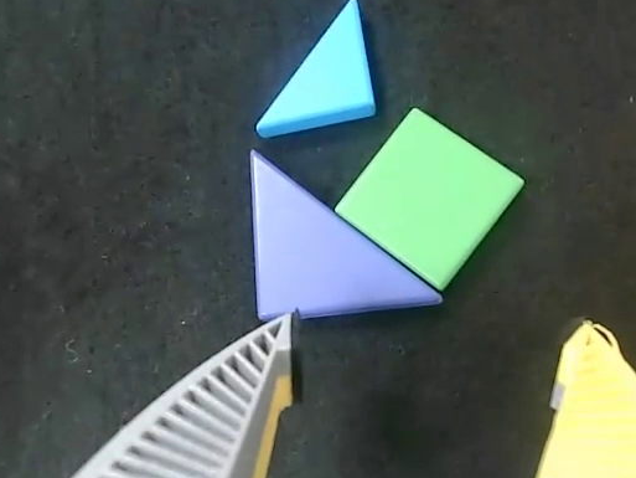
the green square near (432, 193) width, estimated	0.034 m
